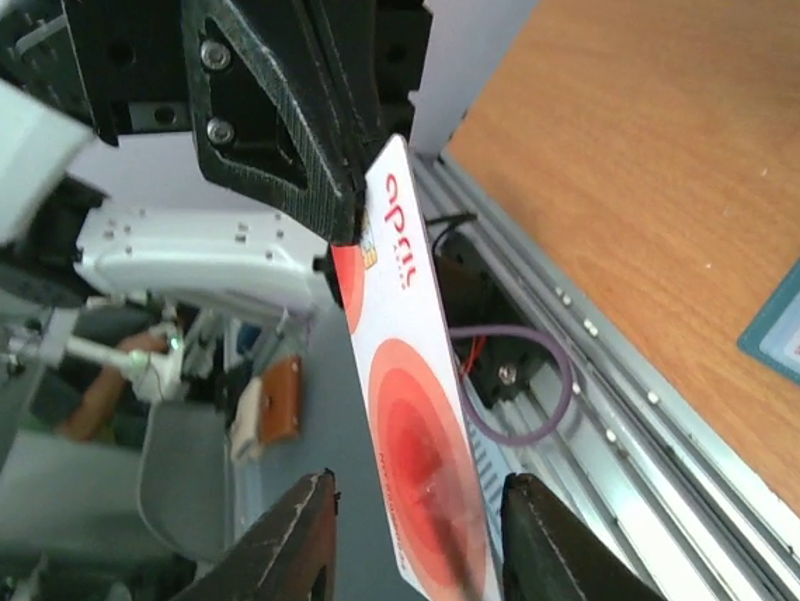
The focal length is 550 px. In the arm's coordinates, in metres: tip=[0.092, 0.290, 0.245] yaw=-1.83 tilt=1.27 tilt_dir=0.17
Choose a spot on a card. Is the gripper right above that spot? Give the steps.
Card: at (385, 274)
Going straight down, the gripper lands at: (446, 508)
Gap right in the picture ~ 0.006 m (measured parallel to the ground, though from here the point appears left of the landing spot)
Gap up in the picture ~ 0.040 m
Picture right, in the arm's axes = (cos(yaw), sin(yaw)) = (cos(-1.83), sin(-1.83)) = (-0.256, -0.967)
Picture up, in the arm's axes = (-sin(yaw), cos(yaw)) = (0.967, -0.256)
Move = gap right * picture right + gap up * picture up = 0.006 * (-0.256, -0.967) + 0.040 * (0.967, -0.256) = (0.037, -0.016) m
Target = tip + move = (0.092, 0.290) + (0.037, -0.016) = (0.129, 0.274) m
Distance to move = sqrt(0.037**2 + (-0.016)**2) = 0.040 m
Lined up (within 0.02 m)? 0.040 >= 0.02, so no
